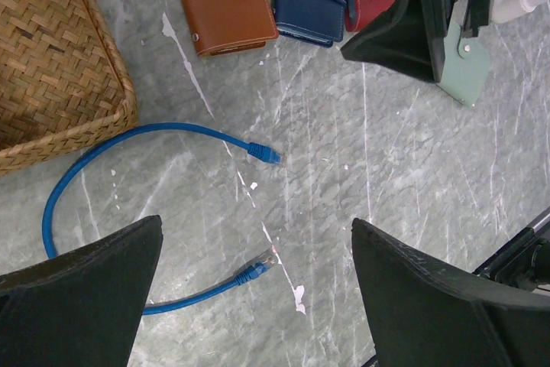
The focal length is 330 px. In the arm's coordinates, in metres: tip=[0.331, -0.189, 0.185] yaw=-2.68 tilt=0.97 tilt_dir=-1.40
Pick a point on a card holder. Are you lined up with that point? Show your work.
Card holder: pixel (232, 26)
Going straight down, the gripper lands at: (192, 207)
Offset right in the image ≈ 0.028 m
Offset up in the image ≈ 0.162 m
Image right, in the arm's axes = (cos(yaw), sin(yaw)) = (cos(-2.68), sin(-2.68)) = (-0.895, -0.445)
Image up, in the arm's axes = (-sin(yaw), cos(yaw)) = (0.445, -0.895)
Move = offset right × image right + offset up × image up = 0.028 × (-0.895, -0.445) + 0.162 × (0.445, -0.895) = (0.047, -0.157) m
Goal = tip + move = (0.331, -0.189) + (0.047, -0.157) = (0.378, -0.346) m
Distance to move = √(0.047² + (-0.157)²) = 0.164 m
Lined up (within 0.02 m)? 0.164 ≥ 0.02, so no
